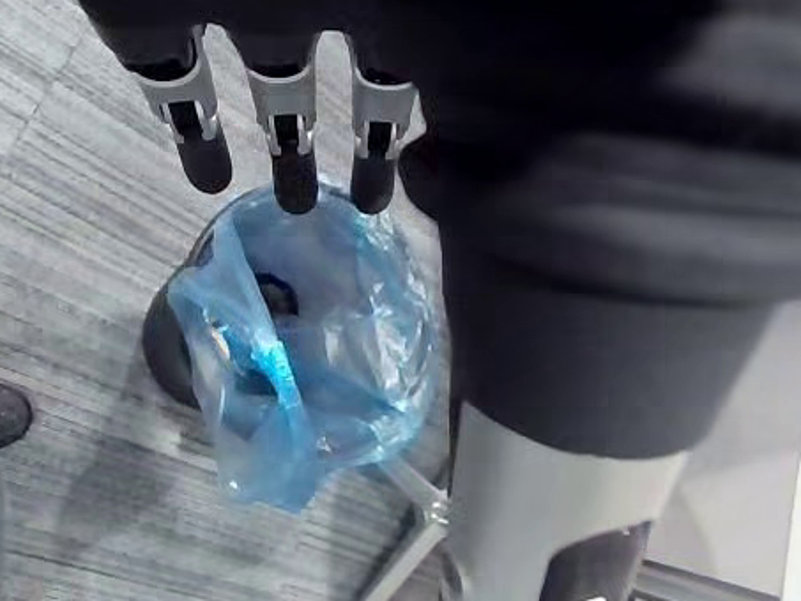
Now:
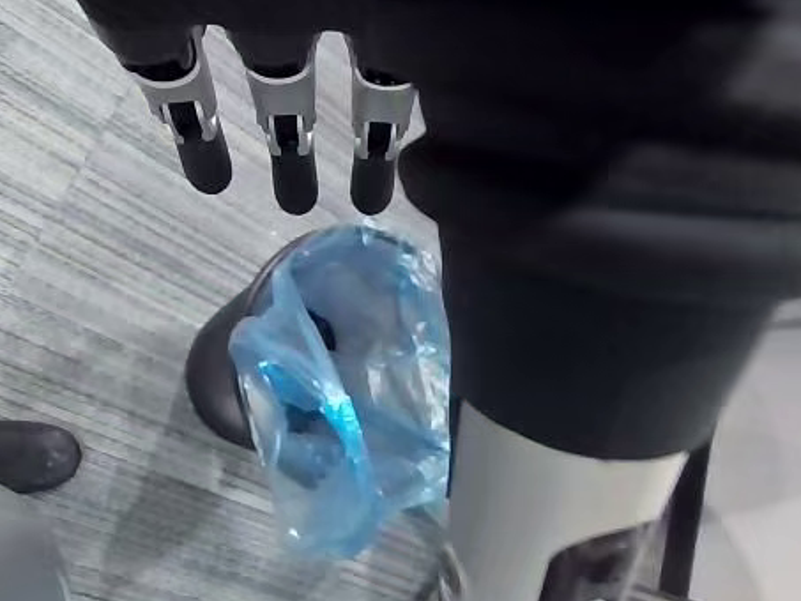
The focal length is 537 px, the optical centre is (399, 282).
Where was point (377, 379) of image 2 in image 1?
[334, 341]
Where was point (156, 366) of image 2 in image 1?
[111, 330]
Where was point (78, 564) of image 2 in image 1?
[29, 527]
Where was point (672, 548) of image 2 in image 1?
hidden
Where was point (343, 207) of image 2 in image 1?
hidden
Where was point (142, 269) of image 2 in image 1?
[95, 229]
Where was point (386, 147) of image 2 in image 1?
on the gripper
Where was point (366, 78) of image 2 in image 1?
on the gripper
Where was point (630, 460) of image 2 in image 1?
on the gripper
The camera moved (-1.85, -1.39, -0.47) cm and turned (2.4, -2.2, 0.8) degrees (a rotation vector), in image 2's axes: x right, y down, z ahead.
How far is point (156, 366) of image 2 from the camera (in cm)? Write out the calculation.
Match in image 1: (111, 330)
Lens distortion: small
Without the rotation = (111, 330) rotated by (-2.4, 2.2, -0.8) degrees = (137, 355)
Shift in x = 137 - 156 = -19 px
Pixels from centre = 137 - 399 = -262 px
Depth = (focal length * move right - pixels from centre * move ahead) / shift = (537 * (-1.85) - (-262) * (-0.47)) / (-19) = (-993.45 - 123.14) / (-19) = -1116.59 / (-19) = 58.8 cm
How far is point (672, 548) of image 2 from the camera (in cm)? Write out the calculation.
Match in image 1: hidden, so can't triangulate
Depth by eye ~ 99.5 cm
